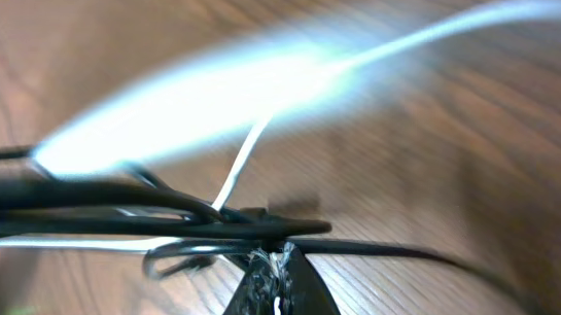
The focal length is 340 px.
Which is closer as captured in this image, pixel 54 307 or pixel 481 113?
pixel 481 113

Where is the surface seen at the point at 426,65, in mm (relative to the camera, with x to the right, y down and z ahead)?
(89, -56, 207)

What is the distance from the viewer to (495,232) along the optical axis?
0.17 metres

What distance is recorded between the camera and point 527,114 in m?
0.18

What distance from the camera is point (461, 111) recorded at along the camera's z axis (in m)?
0.19

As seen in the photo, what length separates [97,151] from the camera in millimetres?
323

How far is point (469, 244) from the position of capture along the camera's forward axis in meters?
0.17

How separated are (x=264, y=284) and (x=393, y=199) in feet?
0.46

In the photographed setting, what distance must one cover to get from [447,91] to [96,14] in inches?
15.88

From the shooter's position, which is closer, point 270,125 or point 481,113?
point 481,113

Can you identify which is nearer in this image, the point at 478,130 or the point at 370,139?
the point at 478,130

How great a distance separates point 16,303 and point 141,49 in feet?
0.91

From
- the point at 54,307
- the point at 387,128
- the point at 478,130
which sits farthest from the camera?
the point at 54,307

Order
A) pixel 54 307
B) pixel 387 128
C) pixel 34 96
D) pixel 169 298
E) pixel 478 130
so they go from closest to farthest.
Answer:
pixel 478 130, pixel 387 128, pixel 169 298, pixel 54 307, pixel 34 96

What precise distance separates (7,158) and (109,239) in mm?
229

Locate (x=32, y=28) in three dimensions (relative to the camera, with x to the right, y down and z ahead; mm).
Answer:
(-359, -187, 468)

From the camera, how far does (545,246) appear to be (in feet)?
0.52

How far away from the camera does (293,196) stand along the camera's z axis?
8.65 inches

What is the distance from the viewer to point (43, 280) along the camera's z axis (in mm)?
304

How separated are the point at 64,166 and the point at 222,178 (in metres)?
0.21

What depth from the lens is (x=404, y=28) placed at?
221 mm

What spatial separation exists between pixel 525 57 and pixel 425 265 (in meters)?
0.13

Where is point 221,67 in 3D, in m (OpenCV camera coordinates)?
(-0.050, -0.076, 0.282)
